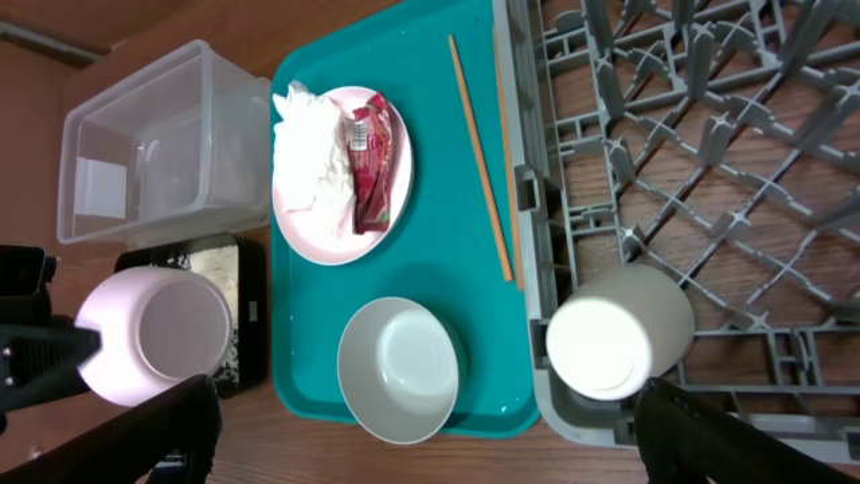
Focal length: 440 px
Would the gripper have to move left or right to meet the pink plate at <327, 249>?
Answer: left
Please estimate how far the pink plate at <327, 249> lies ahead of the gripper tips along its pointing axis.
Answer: about 0.348 m
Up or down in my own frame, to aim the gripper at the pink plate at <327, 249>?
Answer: down
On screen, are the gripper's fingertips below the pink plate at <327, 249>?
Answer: yes
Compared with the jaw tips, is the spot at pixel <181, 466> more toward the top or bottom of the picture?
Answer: bottom
